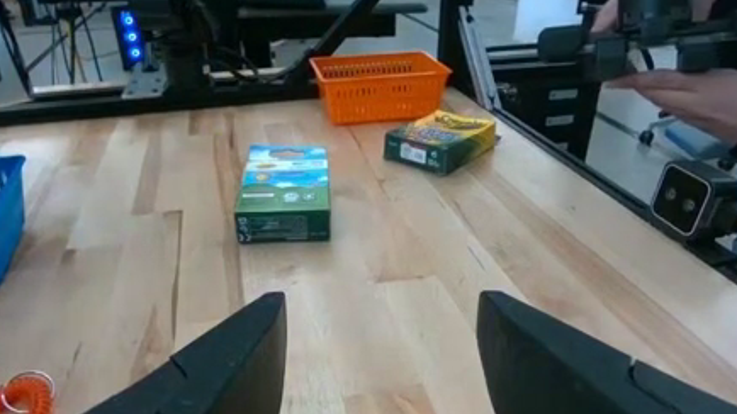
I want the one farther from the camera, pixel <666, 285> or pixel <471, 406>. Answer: pixel <666, 285>
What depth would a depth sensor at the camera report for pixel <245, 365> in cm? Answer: 7.3 cm
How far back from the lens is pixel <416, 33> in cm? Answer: 113.9 cm
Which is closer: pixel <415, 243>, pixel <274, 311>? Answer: pixel <274, 311>
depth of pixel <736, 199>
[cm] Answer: 39.2 cm
